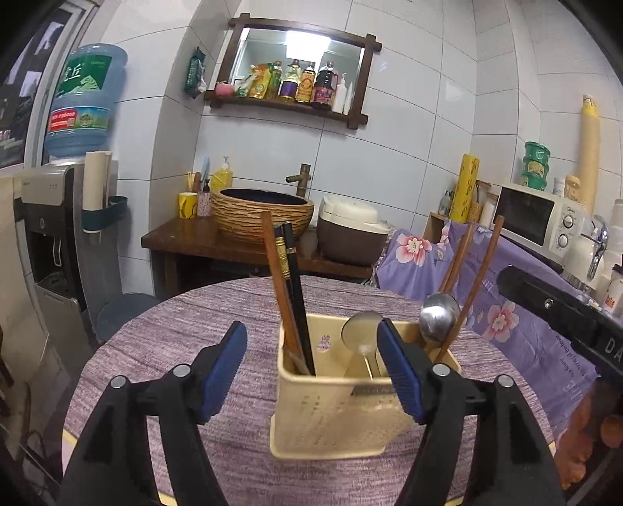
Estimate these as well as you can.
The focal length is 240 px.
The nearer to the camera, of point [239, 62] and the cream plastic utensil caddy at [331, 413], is the cream plastic utensil caddy at [331, 413].
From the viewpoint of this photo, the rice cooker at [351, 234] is 698 mm away.
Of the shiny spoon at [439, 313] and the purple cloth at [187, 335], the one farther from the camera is the purple cloth.
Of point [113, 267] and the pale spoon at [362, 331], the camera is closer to the pale spoon at [362, 331].
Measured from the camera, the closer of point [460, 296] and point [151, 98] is point [151, 98].
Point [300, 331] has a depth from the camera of 180 mm.
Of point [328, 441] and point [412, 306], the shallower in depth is point [328, 441].
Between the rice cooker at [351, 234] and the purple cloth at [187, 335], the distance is 522 mm.
